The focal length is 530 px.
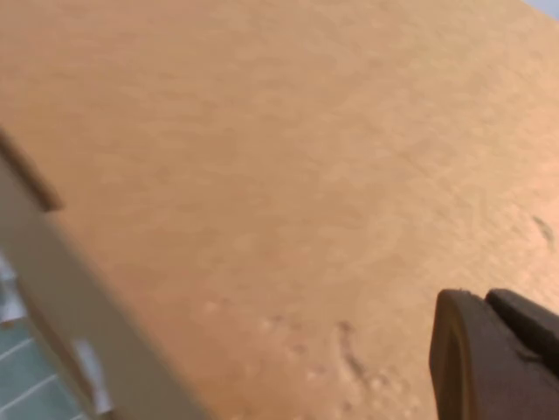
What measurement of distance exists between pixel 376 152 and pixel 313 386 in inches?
4.32

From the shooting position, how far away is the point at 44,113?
0.666 feet

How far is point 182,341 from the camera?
0.161 m

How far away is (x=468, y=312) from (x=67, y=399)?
371 mm

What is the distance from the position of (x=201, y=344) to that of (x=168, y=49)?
13.9 centimetres

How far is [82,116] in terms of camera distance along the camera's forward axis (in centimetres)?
20.6

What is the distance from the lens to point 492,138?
248 millimetres

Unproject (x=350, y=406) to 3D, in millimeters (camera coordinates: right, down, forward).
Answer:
(23, 56, 159)

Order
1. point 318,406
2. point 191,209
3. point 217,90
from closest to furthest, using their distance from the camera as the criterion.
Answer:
point 318,406, point 191,209, point 217,90

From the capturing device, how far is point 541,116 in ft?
0.876

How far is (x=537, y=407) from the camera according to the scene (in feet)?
0.232

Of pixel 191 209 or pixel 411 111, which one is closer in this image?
pixel 191 209

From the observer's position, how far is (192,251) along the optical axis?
18.1 centimetres

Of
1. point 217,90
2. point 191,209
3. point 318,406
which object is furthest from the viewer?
point 217,90

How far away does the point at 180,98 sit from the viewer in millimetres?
223

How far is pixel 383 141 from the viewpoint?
0.234 m

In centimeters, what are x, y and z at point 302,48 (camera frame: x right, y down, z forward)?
(1.4, -8.2, 25.9)

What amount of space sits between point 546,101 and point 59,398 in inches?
14.79

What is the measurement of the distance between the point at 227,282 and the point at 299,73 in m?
0.119

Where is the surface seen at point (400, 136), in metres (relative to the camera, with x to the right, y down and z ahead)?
(0.057, -0.036, 0.238)

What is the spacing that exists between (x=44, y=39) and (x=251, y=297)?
144 mm

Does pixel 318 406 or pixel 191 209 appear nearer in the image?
pixel 318 406

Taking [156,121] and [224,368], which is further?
[156,121]
